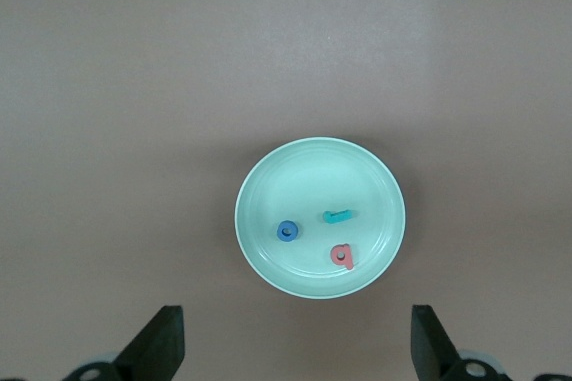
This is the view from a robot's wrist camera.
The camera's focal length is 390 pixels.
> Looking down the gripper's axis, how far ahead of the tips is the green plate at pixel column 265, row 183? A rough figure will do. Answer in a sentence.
Measured along the approach axis, the fingertips are short of the green plate at pixel column 265, row 183 by 0.29 m.
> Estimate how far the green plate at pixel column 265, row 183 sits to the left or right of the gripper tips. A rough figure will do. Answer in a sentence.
The TCP must translate sideways to align with the green plate at pixel column 265, row 183, by 0.06 m to the left.
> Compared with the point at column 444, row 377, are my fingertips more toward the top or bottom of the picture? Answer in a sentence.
The fingertips are nearer the top of the picture than the point at column 444, row 377.
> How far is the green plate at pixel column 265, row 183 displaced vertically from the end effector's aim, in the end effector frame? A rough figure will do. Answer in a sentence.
In the wrist camera image, the vertical offset of the green plate at pixel column 265, row 183 from the gripper's pointing line is 0.02 m up.
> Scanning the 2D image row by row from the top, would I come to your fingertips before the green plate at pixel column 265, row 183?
No.
